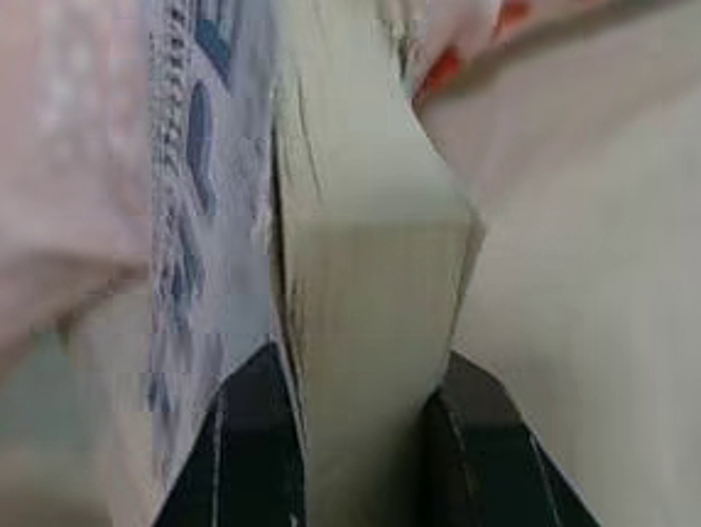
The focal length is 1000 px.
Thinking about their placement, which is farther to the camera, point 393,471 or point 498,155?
point 498,155

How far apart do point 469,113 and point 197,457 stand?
0.303m

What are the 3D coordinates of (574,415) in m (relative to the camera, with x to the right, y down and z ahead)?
(0.065, 0.044, 0.300)

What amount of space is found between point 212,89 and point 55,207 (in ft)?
0.575

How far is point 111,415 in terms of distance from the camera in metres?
0.342

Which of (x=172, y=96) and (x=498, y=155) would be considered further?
(x=498, y=155)

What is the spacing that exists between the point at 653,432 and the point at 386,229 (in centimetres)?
23.3

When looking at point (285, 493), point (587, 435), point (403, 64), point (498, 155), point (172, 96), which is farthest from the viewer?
point (498, 155)

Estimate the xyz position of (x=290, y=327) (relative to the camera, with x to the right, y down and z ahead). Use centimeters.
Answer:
(-0.5, 0.5, 8.2)

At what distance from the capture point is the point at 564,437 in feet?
0.972

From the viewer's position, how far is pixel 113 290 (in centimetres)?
34.6

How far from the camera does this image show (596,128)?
14.10 inches

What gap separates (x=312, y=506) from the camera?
3.50 inches

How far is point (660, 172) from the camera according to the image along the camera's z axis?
343 mm

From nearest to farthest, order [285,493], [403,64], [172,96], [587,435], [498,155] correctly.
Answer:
1. [285,493]
2. [403,64]
3. [172,96]
4. [587,435]
5. [498,155]

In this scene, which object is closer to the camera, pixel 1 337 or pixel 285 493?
pixel 285 493

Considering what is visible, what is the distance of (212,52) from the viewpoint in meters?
0.142

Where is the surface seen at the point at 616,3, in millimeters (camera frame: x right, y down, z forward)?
(100, -99, 387)

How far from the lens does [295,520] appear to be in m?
0.076

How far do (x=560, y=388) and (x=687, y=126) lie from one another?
0.361 ft

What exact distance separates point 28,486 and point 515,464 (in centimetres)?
82.7

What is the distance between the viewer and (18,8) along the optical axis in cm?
29.7

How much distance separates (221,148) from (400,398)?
0.069m
